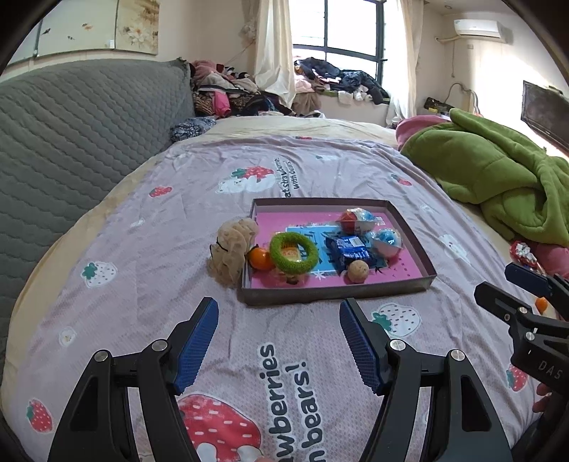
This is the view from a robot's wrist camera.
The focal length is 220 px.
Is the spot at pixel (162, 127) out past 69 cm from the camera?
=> Yes.
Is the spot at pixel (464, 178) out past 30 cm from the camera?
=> Yes.
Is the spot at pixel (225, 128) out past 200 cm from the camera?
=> No.
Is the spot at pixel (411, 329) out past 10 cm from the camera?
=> Yes.
